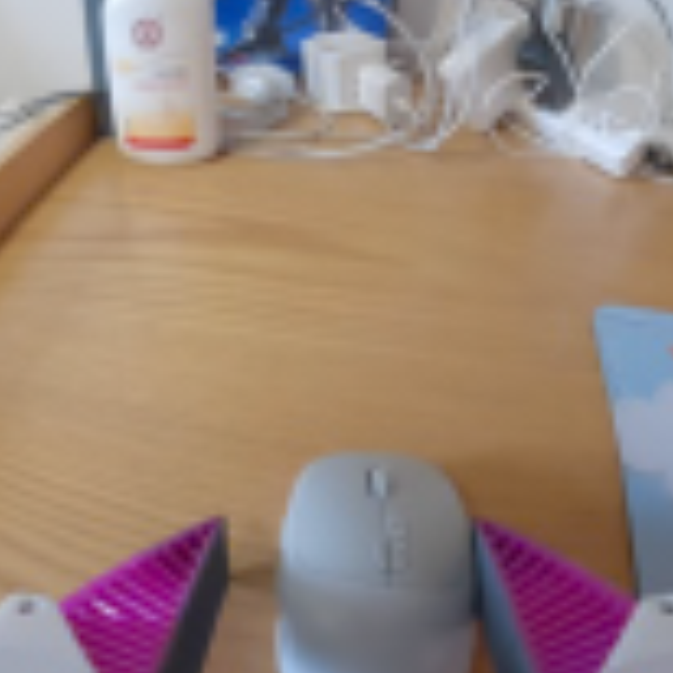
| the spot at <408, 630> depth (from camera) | 5.1 inches |
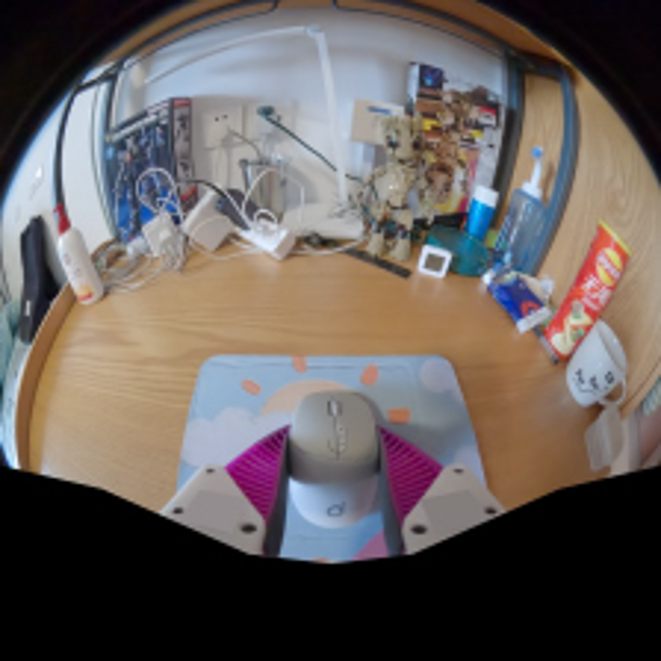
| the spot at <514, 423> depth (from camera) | 8.1 inches |
